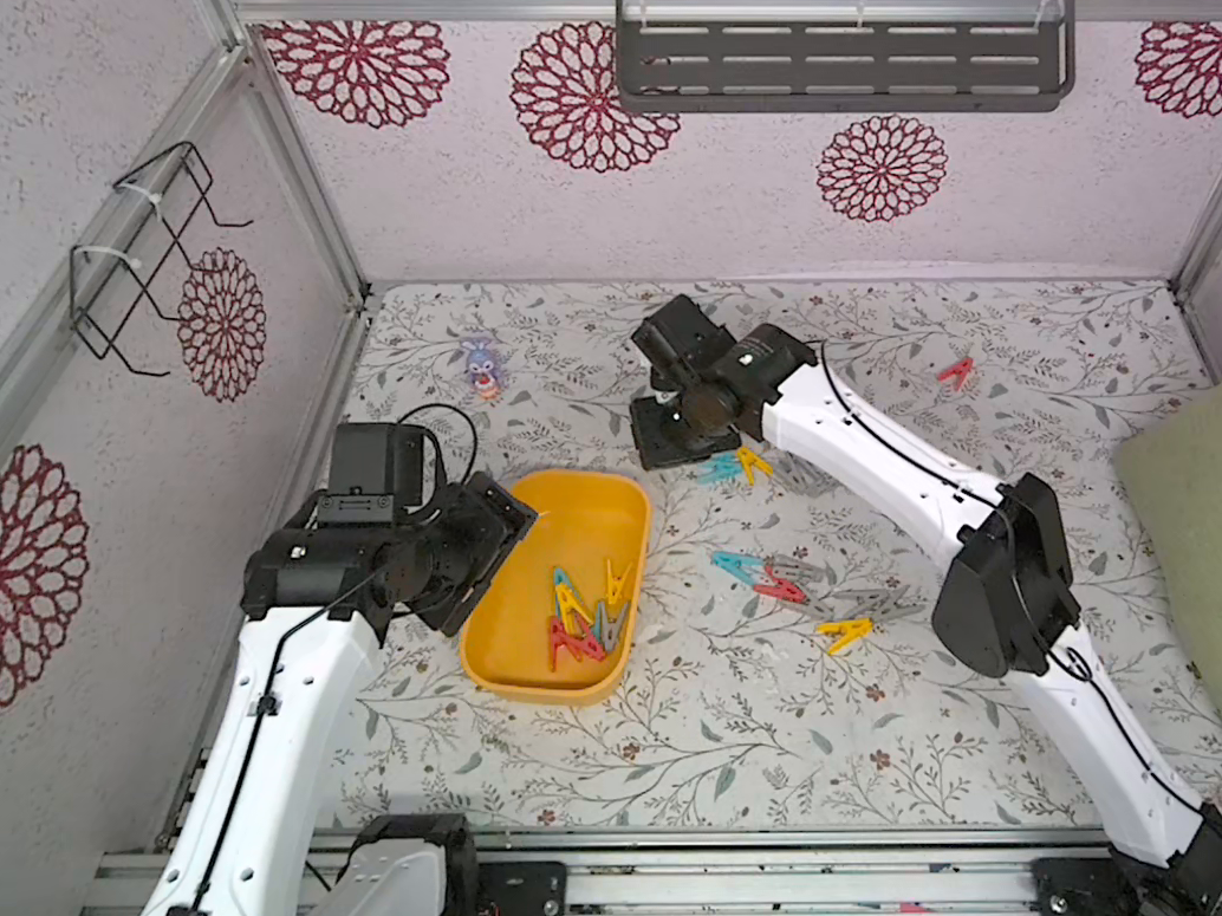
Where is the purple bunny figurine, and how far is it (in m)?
(481, 370), 1.099 m
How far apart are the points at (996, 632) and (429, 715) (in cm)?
57.4
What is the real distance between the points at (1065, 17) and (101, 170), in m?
0.949
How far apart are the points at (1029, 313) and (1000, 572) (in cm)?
71.5
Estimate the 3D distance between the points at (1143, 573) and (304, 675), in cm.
84.4
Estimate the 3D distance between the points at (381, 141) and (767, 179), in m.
0.492
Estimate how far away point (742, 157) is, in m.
1.134
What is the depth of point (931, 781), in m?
0.824
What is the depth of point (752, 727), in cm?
86.0
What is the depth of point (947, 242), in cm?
124.7
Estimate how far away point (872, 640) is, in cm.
91.6
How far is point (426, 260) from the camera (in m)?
1.242
